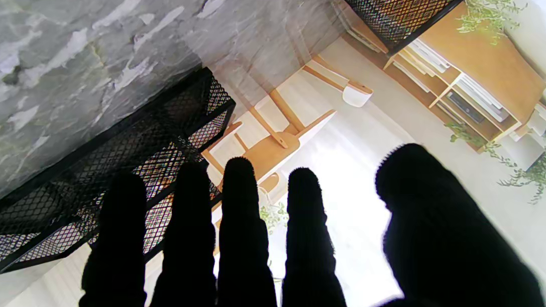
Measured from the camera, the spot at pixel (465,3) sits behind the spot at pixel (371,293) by 0.18 meters.
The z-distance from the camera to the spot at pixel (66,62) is 0.12 meters.
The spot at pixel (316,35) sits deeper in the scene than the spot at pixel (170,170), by 0.19 meters.
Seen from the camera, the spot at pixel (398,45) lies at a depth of 0.28 meters.
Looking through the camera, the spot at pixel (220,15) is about 0.18 meters away.
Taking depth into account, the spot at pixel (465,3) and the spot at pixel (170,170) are 0.73 meters apart.
